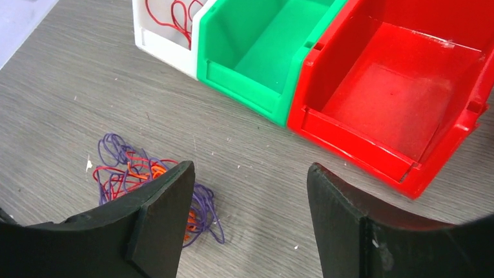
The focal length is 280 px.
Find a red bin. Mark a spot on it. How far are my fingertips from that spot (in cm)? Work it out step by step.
Where the fingertips would meet: at (248, 168), depth ≈ 14.9 cm
Red bin: at (409, 55), depth ≈ 28.1 cm
Ahead = object depth - fingertip depth = 28.1 - 14.9 = 13.2 cm
Right of the fingertips ≈ 16.0 cm
Down from the fingertips ≈ -9.9 cm
Distance = √(ahead² + right² + down²) = √(13.2² + 16.0² + (-9.9)²) = 23.0 cm
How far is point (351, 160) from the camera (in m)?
0.228
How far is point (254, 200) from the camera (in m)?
0.268
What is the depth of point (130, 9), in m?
0.457
